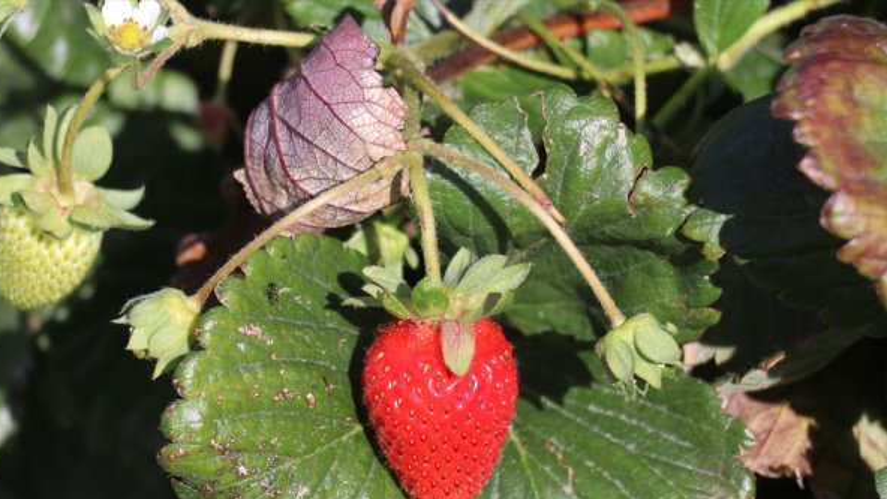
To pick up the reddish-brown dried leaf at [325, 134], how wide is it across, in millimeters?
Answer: 29
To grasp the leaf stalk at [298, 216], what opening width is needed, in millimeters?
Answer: 2
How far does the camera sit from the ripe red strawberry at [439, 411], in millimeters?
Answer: 366
